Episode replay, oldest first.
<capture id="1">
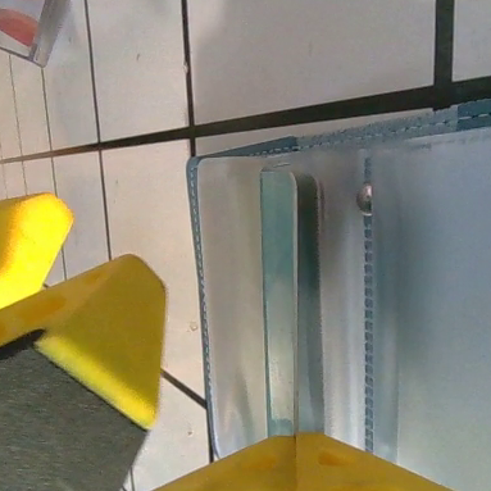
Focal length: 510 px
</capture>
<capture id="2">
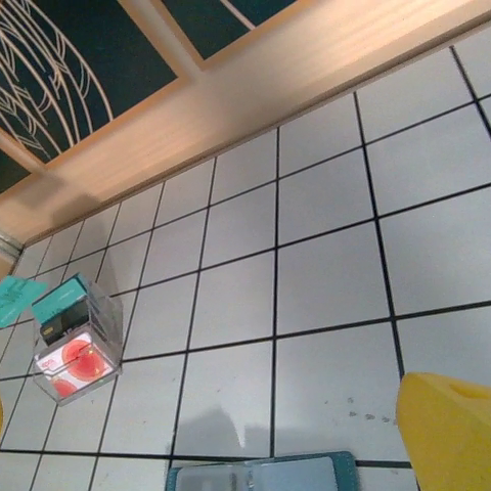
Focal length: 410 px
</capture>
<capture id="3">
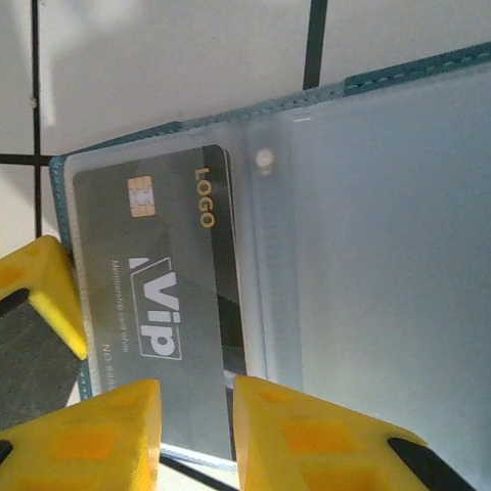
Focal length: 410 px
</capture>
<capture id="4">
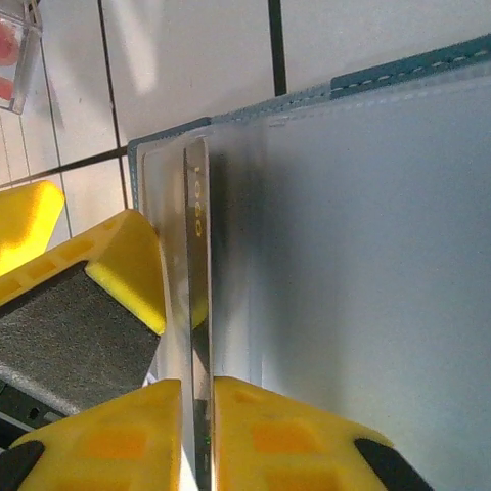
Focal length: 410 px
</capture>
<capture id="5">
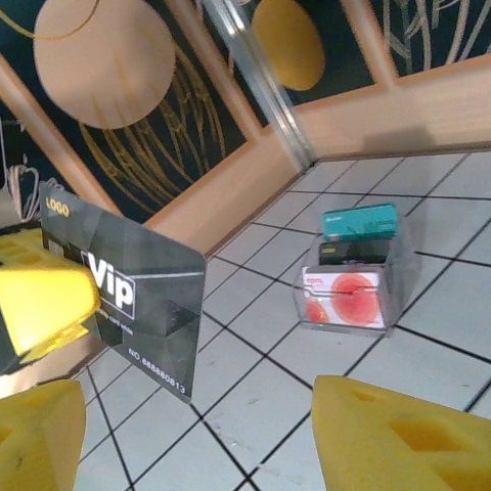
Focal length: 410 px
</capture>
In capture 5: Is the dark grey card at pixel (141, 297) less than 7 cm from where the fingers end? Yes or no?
Yes.
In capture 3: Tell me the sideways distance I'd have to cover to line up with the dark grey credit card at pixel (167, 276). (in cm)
left by 0.8
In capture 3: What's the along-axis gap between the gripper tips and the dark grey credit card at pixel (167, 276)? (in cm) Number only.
3.2
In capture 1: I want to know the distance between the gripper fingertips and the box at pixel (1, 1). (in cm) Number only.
28.6
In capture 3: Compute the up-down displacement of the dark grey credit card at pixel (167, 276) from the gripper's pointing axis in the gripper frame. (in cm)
up by 1.4
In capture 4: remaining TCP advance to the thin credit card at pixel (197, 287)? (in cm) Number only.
1.3
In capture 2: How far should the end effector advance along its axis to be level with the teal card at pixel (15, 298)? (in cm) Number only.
29.4
